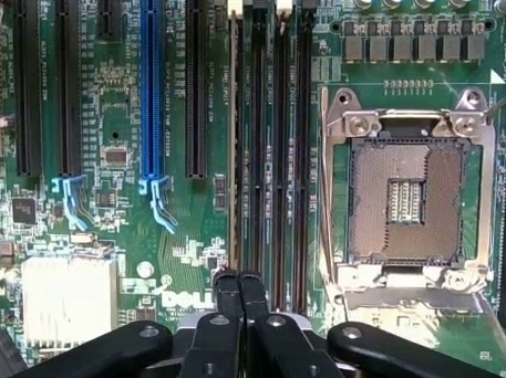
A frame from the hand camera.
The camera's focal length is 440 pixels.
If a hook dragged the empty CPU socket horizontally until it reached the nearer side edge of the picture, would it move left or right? Right
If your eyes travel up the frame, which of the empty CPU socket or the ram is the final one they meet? The ram
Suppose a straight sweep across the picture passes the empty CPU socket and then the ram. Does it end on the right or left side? Left
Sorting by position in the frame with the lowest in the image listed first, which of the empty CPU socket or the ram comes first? The empty CPU socket
